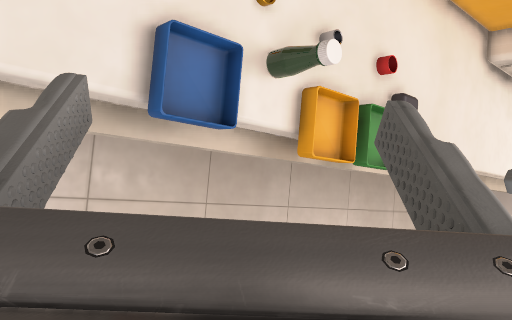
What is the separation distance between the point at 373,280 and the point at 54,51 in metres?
0.461

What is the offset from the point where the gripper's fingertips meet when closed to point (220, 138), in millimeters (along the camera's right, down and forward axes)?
(-49, -15, 503)

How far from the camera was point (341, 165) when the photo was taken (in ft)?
2.857

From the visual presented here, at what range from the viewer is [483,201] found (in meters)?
0.113

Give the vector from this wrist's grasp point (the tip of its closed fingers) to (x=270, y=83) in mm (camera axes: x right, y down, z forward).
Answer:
(29, -99, 490)

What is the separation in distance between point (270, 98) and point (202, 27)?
0.151 meters

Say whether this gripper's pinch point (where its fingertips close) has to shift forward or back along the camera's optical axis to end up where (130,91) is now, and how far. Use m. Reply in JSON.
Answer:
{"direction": "forward", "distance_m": 0.340}

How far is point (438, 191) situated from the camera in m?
0.120

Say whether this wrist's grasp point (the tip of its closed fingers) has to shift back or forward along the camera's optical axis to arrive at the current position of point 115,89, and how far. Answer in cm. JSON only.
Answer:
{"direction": "forward", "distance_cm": 32.8}

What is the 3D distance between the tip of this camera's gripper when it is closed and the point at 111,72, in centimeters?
37.0

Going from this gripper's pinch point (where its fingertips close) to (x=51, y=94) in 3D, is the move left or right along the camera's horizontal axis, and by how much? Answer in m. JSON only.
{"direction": "left", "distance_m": 0.059}

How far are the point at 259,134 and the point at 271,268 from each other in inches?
25.70

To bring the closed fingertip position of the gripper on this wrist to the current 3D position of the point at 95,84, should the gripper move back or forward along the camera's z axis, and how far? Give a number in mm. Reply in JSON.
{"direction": "forward", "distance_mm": 313}

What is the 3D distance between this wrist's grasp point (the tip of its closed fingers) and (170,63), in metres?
0.398

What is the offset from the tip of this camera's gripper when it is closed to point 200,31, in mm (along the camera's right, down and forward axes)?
(-62, -140, 363)

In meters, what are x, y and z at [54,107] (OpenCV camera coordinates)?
(-0.062, -0.016, 0.130)

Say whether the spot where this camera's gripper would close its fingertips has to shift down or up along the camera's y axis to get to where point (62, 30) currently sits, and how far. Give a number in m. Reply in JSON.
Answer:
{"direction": "up", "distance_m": 0.119}

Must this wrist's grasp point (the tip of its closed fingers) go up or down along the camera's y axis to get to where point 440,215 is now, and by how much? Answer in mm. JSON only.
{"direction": "down", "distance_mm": 34}

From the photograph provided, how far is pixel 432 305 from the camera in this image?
0.067 m

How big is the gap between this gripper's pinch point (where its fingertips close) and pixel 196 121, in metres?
0.368
